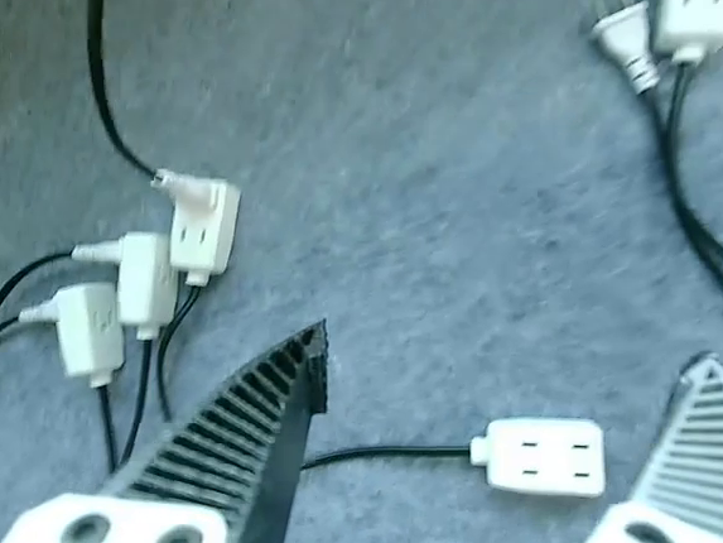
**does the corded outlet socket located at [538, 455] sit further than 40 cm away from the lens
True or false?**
False.

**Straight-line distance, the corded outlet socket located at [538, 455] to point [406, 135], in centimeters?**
Around 17.0 cm, point to point.

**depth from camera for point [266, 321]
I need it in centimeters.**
It's roughly 31.4 cm from the lens.

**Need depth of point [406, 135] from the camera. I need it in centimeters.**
Point [406, 135] sits about 30.4 cm away.

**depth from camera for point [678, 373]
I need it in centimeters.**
It's about 26.1 cm away.

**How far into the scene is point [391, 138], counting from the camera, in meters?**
0.305 m.

